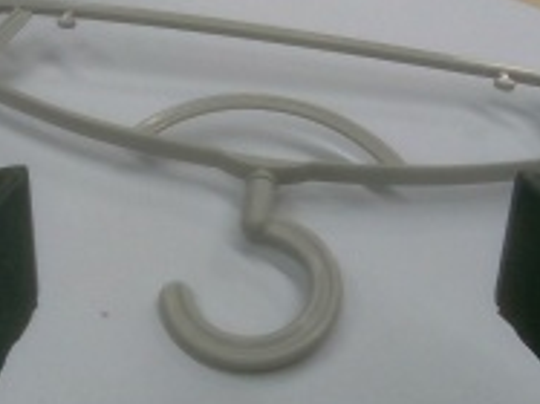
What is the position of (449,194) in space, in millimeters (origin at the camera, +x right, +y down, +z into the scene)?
(78, -4, 286)

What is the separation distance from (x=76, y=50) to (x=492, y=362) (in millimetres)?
262

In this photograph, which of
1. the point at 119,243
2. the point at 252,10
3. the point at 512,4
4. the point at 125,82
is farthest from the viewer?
the point at 512,4

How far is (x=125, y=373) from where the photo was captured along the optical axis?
20.4 cm

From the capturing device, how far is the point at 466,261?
0.845ft

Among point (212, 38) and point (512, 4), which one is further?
point (512, 4)

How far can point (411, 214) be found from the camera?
0.900 ft

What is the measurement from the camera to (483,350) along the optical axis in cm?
22.8

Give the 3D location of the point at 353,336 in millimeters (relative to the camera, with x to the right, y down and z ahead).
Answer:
(28, 46, 226)

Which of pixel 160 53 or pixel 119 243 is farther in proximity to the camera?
pixel 160 53

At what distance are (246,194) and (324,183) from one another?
1.67 inches

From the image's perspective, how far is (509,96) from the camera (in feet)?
1.152

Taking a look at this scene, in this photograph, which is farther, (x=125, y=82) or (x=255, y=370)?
(x=125, y=82)

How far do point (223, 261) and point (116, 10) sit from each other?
0.184 m

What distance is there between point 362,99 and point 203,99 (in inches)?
3.37

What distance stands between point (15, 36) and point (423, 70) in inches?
9.29

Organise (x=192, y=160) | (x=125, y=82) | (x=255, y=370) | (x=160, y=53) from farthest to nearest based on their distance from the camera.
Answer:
1. (x=160, y=53)
2. (x=125, y=82)
3. (x=192, y=160)
4. (x=255, y=370)

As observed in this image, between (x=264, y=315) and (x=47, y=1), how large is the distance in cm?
23.6

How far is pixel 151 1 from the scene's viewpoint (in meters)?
0.395

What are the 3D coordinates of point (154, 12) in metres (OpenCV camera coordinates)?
(-0.067, -0.110, 0.353)

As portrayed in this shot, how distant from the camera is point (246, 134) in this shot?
30.3cm

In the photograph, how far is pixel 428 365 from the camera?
0.725 ft

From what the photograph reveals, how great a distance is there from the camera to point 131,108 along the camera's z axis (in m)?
0.310
